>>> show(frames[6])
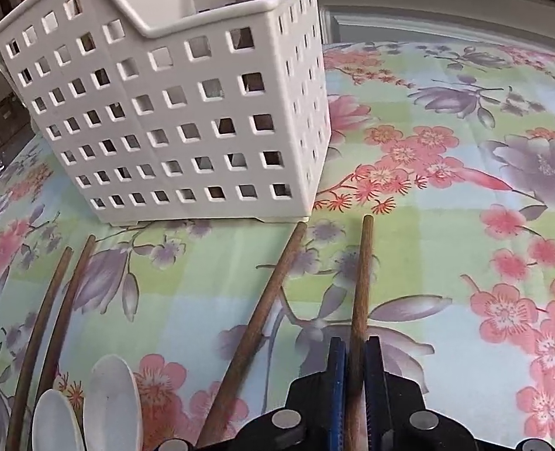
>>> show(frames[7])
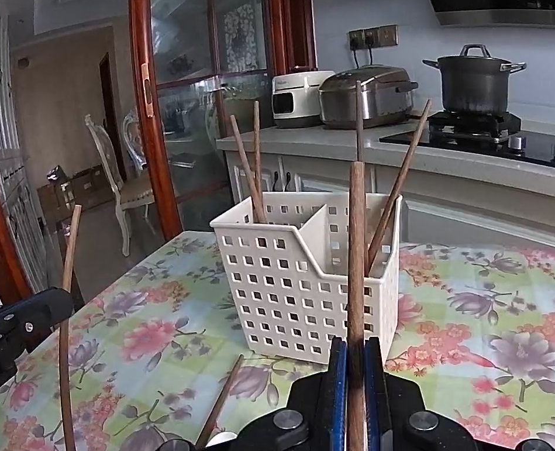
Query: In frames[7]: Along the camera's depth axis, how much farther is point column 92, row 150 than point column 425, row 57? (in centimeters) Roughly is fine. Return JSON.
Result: {"value_cm": 417}
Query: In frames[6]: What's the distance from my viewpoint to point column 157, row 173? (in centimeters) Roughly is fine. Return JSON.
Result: {"value_cm": 17}
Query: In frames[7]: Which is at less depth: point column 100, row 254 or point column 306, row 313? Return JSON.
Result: {"value": "point column 306, row 313"}
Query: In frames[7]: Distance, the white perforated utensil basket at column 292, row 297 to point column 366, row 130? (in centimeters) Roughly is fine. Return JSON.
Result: {"value_cm": 93}
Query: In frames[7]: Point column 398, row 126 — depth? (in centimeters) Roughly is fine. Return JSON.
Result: {"value_cm": 114}
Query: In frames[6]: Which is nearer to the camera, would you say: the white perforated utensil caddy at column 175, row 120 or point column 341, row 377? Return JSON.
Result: {"value": "point column 341, row 377"}
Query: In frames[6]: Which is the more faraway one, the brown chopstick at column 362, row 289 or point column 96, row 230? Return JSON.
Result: {"value": "point column 96, row 230"}
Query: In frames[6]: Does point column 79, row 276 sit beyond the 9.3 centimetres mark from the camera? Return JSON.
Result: {"value": true}
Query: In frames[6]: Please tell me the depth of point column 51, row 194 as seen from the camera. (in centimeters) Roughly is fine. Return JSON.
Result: {"value_cm": 29}
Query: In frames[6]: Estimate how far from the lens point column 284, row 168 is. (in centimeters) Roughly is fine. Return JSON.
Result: {"value_cm": 15}
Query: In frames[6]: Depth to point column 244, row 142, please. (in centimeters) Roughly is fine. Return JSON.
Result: {"value_cm": 15}
